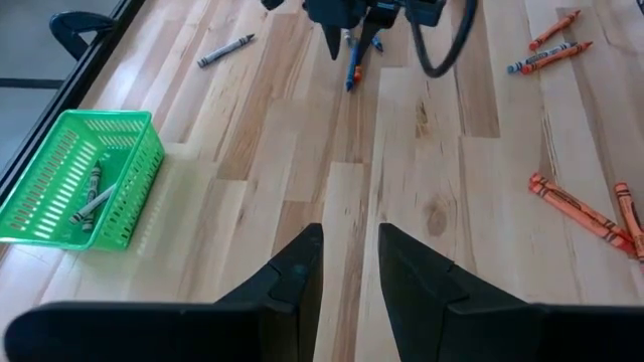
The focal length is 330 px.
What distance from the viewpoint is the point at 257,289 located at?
0.205 feet

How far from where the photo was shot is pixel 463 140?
1.138 ft

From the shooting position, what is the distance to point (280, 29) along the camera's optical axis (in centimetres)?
47.2

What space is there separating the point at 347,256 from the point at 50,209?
318 millimetres

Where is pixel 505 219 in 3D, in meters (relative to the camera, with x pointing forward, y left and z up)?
(0.301, -0.169, -0.033)

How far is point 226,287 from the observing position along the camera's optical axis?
0.303 m

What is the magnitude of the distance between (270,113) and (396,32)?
20.7 cm

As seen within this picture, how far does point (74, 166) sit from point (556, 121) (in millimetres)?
535

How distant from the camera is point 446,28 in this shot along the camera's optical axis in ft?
1.412

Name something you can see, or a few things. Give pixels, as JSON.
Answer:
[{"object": "green mesh bin", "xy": [73, 183]}]

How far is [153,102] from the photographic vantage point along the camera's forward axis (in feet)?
1.417

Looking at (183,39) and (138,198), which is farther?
(183,39)

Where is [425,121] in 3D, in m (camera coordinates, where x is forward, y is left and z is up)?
(0.364, -0.113, 0.070)

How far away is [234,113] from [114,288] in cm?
23.0

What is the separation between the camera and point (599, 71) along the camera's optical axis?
0.367 m

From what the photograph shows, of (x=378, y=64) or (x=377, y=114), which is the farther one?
(x=378, y=64)

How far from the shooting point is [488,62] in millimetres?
394

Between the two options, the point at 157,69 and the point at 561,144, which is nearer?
the point at 561,144
